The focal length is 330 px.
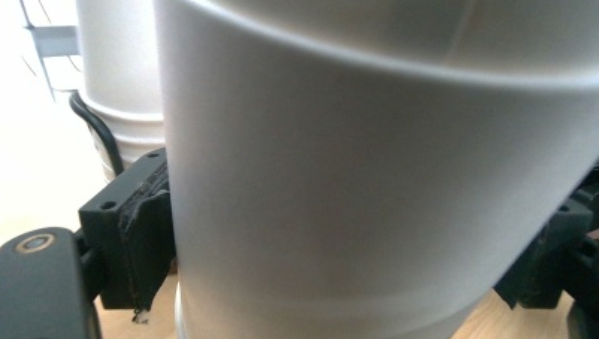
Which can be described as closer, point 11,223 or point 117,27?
point 117,27

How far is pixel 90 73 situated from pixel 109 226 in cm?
14.9

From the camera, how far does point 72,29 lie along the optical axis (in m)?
1.480

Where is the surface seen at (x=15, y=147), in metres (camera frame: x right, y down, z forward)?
(-0.313, -0.025, 0.351)

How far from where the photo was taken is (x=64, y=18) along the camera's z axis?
5.172 feet

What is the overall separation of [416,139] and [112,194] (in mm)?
66

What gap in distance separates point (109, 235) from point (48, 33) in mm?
1837

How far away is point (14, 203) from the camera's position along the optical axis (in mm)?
286

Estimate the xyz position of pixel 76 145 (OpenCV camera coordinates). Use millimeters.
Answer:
(-257, -28, 369)

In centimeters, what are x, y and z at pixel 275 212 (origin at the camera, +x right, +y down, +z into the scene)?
(-0.4, 0.6, 4.9)

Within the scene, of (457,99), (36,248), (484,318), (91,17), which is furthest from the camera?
(484,318)

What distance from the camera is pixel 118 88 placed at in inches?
6.90

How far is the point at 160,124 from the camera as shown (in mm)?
187

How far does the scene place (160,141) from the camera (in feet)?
0.629

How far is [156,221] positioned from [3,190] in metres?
0.325

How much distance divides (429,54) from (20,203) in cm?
36.8

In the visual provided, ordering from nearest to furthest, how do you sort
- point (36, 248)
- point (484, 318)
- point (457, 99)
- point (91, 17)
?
1. point (457, 99)
2. point (36, 248)
3. point (91, 17)
4. point (484, 318)

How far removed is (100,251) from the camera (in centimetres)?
7.0

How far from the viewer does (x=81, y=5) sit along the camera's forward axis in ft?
0.530

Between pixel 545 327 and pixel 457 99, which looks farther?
pixel 545 327

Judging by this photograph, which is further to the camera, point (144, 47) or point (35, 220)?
point (35, 220)

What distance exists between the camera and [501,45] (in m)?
0.038

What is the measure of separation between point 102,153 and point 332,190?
200mm
